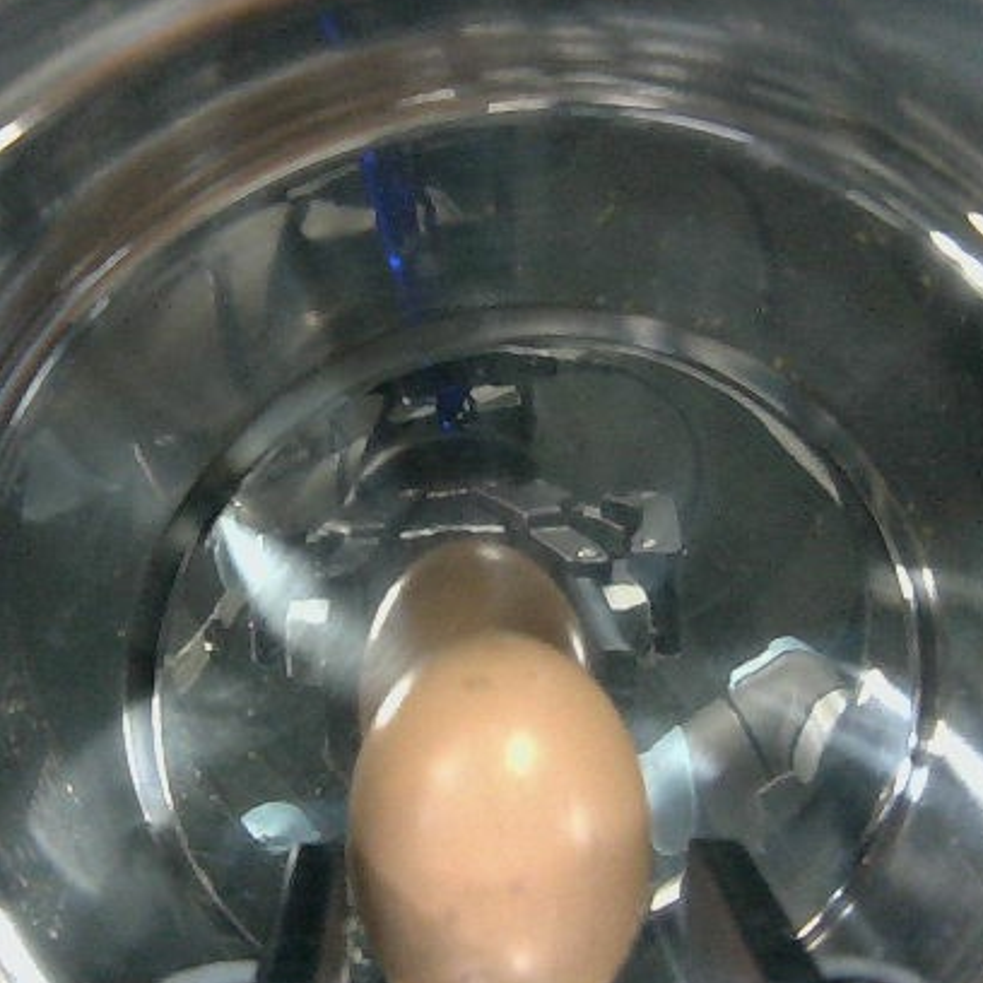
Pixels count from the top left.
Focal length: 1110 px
gripper centering move for the egg ... 0.4 cm to the left, then 2.3 cm up.
